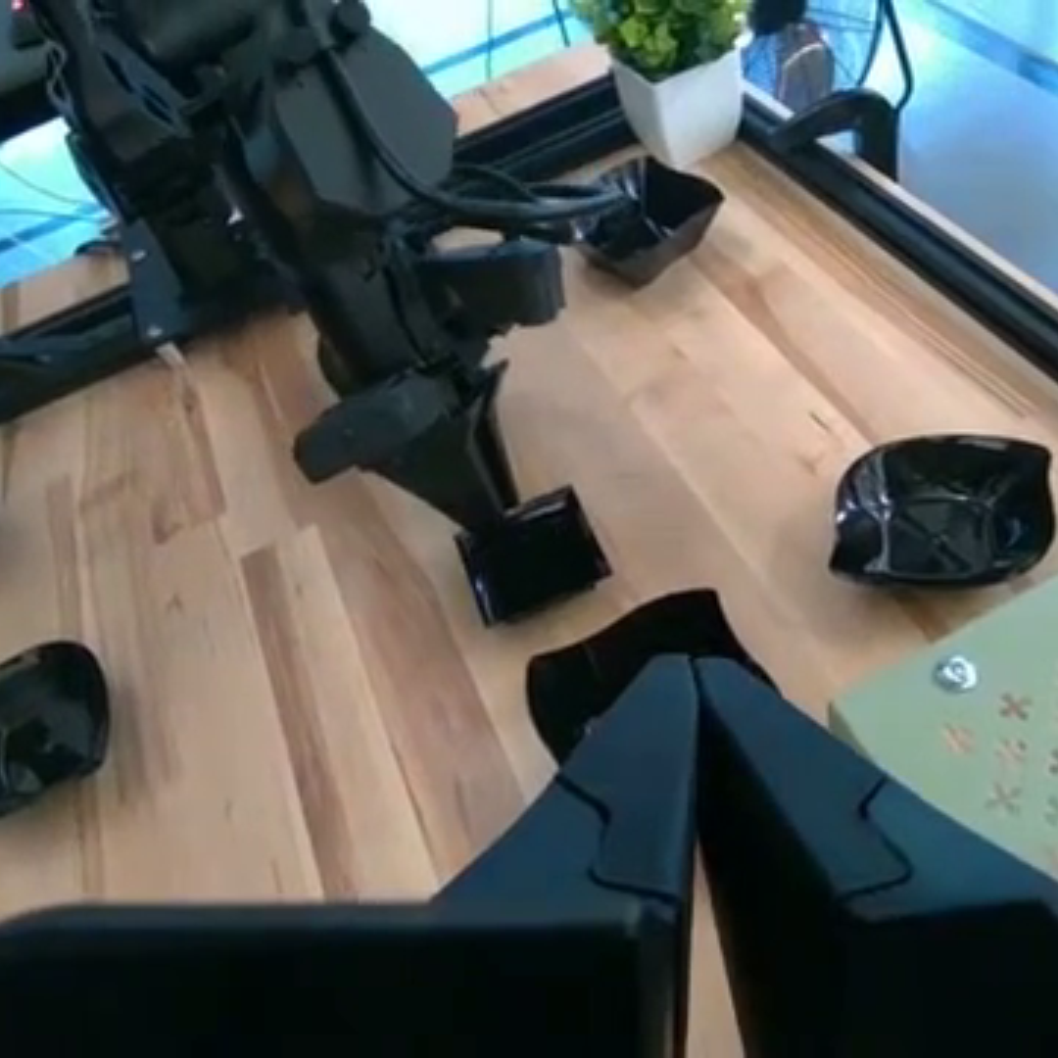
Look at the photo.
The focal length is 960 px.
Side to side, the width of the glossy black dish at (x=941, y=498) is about 9.1 centimetres.
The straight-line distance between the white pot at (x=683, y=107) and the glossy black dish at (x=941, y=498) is 34.8 centimetres.
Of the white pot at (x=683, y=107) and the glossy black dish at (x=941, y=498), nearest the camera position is the glossy black dish.
